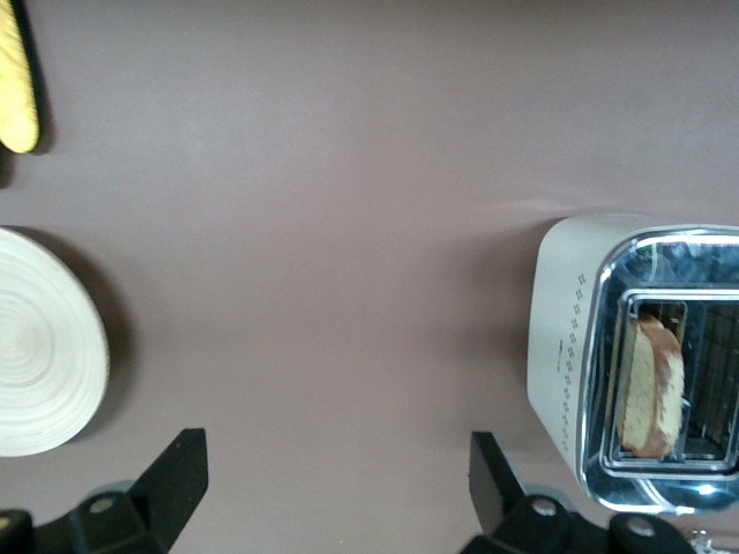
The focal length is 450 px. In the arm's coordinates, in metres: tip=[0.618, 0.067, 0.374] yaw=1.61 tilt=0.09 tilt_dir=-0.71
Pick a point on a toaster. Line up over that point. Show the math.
Toaster: pixel (609, 270)
Where the gripper would land: (379, 272)
Error right in the image ≈ 0.185 m
Error up in the image ≈ 0.030 m
Image right, in the arm's axes = (cos(yaw), sin(yaw)) = (cos(1.61), sin(1.61)) = (-0.039, 0.999)
Image up, in the arm's axes = (-sin(yaw), cos(yaw)) = (-0.999, -0.039)
Move = error right * image right + error up * image up = 0.185 * (-0.039, 0.999) + 0.030 * (-0.999, -0.039) = (-0.037, 0.184) m
Goal = tip + move = (0.618, 0.067) + (-0.037, 0.184) = (0.581, 0.251) m
Distance to move = sqrt((-0.037)^2 + 0.184^2) = 0.188 m
Lined up to begin with (within 0.02 m)? 0.188 >= 0.02, so no
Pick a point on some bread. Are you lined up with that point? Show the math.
Bread: pixel (652, 372)
Where the gripper would land: (379, 272)
Error right in the image ≈ 0.213 m
Error up in the image ≈ -0.044 m
Image right, in the arm's axes = (cos(yaw), sin(yaw)) = (cos(1.61), sin(1.61)) = (-0.039, 0.999)
Image up, in the arm's axes = (-sin(yaw), cos(yaw)) = (-0.999, -0.039)
Move = error right * image right + error up * image up = 0.213 * (-0.039, 0.999) + (-0.044) * (-0.999, -0.039) = (0.036, 0.215) m
Goal = tip + move = (0.618, 0.067) + (0.036, 0.215) = (0.654, 0.282) m
Distance to move = sqrt(0.036^2 + 0.215^2) = 0.218 m
Lined up (within 0.02 m)? 0.218 >= 0.02, so no
